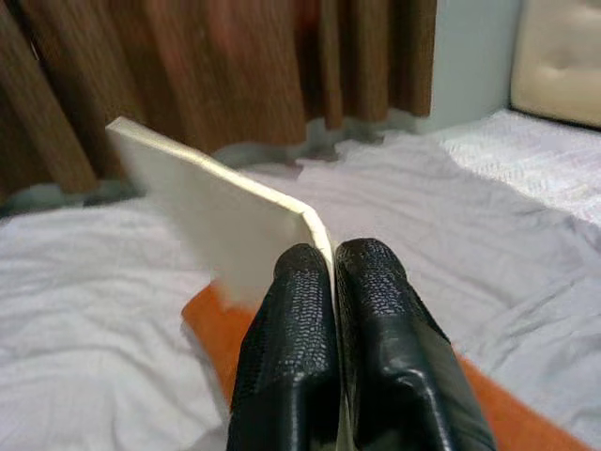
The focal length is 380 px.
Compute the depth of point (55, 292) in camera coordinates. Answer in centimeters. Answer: 65.2 centimeters
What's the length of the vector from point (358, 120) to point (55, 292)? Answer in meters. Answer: 0.790 meters
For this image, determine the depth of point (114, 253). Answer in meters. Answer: 0.757 meters
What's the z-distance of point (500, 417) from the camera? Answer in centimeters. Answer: 30.9 centimeters
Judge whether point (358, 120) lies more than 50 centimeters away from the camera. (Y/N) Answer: Y
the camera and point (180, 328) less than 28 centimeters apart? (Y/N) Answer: N
